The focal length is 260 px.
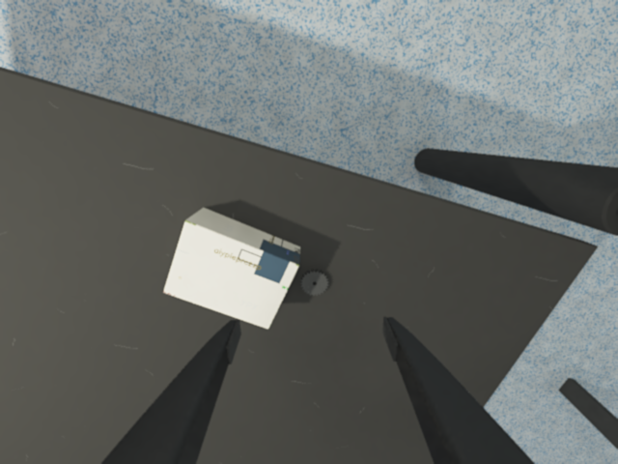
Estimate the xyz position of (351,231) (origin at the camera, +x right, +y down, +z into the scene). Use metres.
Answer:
(0.062, -0.001, 0.380)

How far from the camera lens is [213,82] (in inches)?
34.47

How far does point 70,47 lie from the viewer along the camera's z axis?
83.7cm

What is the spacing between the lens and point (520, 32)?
839 millimetres

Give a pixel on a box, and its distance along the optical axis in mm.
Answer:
[232, 268], 331 mm

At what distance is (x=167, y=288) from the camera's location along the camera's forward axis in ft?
1.11

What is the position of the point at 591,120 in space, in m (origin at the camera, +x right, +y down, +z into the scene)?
(0.993, -0.392, 0.931)

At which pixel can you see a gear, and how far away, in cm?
[316, 278], 39.7 cm

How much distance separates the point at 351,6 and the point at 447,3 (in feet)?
0.97

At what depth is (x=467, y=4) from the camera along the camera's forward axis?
2.665ft

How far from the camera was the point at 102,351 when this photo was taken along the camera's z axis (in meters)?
0.45

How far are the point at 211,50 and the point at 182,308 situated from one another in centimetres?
82.5

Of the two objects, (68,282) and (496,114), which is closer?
(68,282)

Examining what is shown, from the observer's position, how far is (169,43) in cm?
83.7

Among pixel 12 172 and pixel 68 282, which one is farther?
pixel 68 282

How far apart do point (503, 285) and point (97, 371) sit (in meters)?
0.69

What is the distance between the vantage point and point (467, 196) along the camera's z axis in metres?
1.02

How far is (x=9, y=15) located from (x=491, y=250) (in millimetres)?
1430
